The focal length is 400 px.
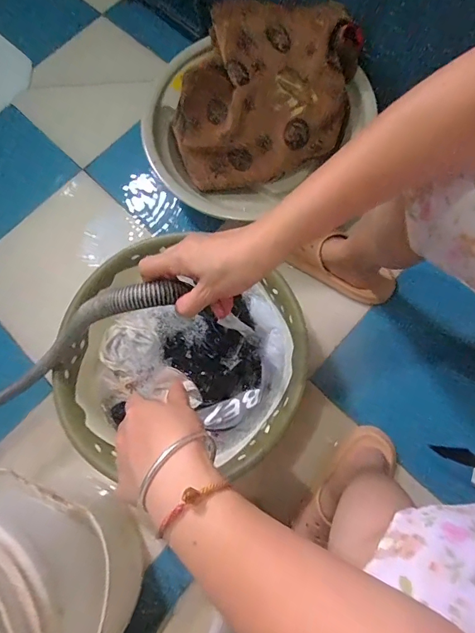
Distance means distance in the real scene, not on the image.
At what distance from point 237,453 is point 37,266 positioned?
0.580 metres

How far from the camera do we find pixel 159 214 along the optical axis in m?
0.819

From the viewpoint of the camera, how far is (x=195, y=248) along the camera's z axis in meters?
0.339

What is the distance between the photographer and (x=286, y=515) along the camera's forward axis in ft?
2.181

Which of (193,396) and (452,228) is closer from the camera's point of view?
(452,228)

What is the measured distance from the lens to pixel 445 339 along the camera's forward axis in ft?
2.310

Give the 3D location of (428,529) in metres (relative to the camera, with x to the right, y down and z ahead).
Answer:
(0.145, 0.157, 0.320)

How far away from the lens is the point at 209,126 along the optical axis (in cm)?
73.9

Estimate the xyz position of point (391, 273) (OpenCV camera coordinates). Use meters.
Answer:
(0.278, -0.082, 0.701)

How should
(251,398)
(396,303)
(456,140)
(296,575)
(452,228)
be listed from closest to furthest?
1. (296,575)
2. (456,140)
3. (452,228)
4. (251,398)
5. (396,303)

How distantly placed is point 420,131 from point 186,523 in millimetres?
304

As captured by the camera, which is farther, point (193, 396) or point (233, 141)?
point (233, 141)

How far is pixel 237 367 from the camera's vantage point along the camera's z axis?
0.663 meters

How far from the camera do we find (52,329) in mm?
852

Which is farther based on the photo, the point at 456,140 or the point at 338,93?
the point at 338,93

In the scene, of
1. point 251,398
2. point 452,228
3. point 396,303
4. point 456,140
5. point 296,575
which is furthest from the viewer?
point 396,303

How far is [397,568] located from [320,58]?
718 millimetres

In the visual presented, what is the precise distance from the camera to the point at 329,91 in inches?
26.57

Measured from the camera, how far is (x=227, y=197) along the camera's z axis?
796mm

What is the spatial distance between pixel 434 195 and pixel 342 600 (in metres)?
0.278

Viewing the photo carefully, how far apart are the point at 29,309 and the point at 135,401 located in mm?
594

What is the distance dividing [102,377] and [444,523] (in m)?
0.528

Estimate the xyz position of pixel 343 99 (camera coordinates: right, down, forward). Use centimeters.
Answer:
(20.0, -41.1, 68.8)
